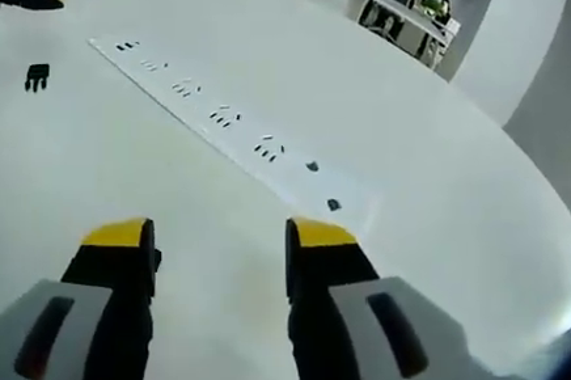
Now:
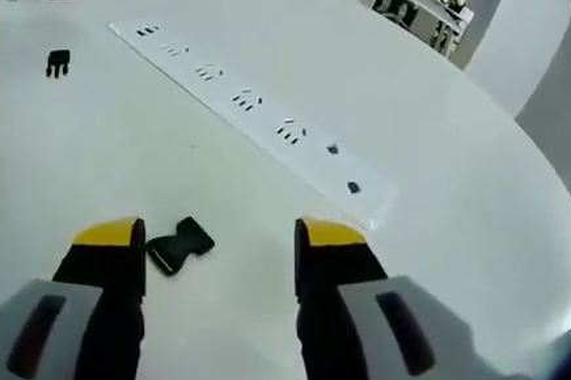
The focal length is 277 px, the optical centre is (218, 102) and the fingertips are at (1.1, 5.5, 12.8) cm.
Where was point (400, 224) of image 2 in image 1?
[384, 237]
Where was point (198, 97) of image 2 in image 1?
[175, 113]
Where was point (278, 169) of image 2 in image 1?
[255, 186]
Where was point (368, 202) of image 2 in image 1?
[350, 217]
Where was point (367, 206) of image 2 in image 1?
[348, 221]
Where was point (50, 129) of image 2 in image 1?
[27, 142]
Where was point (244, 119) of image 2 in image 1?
[221, 136]
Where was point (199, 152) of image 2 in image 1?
[174, 169]
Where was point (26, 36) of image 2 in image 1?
[8, 48]
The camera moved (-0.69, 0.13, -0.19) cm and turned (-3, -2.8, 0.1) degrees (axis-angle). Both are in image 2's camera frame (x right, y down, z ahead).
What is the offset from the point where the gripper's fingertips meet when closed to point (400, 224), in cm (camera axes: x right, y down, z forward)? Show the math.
Same point in image 1: (384, 237)
Lens distortion: too large to triangulate
Estimated depth: about 14.9 cm
Right of the camera: about 12.7 cm
Down from the camera: about 8.6 cm
From the fingertips = (right, down, depth) - fingertips = (12.7, 8.6, 14.9) - (1.1, 5.5, 12.8) = (11.6, 3.1, 2.1) cm
Would closing now pinch that exact spot? no
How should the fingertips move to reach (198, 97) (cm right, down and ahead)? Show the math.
Same point in image 1: (175, 113)
Lens distortion: small
Without the rotation = (175, 113) rotated by (3, 2.8, -0.1) degrees = (189, 99)
Shift in x = 189 - 198 = -9 px, too small to triangulate
Estimated depth: about 20.8 cm
Right of the camera = (x - centre x) * depth / focal length = (198 - 218) * 20.8 / 277 = -1.5 cm
Down from the camera = (y - centre y) * depth / focal length = (97 - 102) * 20.8 / 277 = -0.4 cm
From the fingertips = (right, down, depth) - fingertips = (-1.5, -0.4, 20.8) - (1.1, 5.5, 12.8) = (-2.6, -5.9, 8.0) cm
Would closing now pinch that exact spot? no
